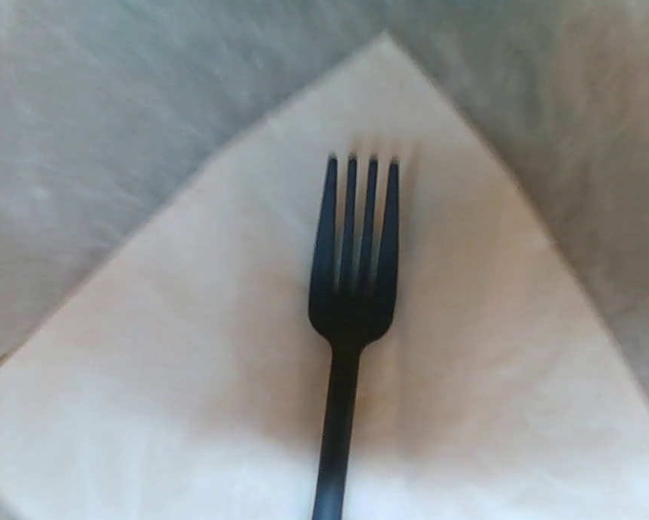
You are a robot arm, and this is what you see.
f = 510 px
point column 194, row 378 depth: 13.7 cm
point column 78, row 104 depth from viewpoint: 14.3 cm
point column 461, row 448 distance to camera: 13.1 cm
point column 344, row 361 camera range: 13.1 cm
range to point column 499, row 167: 13.1 cm
